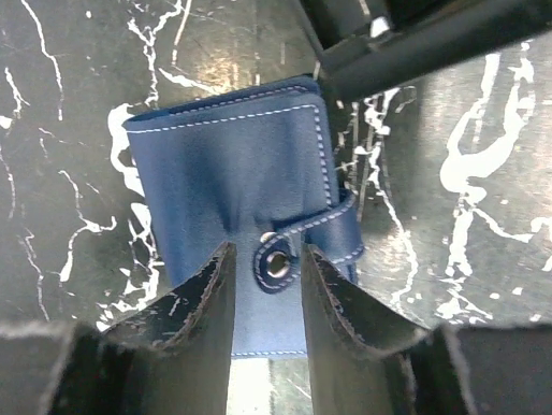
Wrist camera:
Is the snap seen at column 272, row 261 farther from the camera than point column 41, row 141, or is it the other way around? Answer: Point column 41, row 141
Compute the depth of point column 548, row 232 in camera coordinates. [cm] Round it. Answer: Approx. 15 cm
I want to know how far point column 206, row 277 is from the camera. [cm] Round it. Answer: Approx. 11 cm
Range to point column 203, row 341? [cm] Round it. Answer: Approx. 8 cm
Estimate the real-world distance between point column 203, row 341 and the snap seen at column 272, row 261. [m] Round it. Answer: Approx. 0.07 m
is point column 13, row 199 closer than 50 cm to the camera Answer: Yes
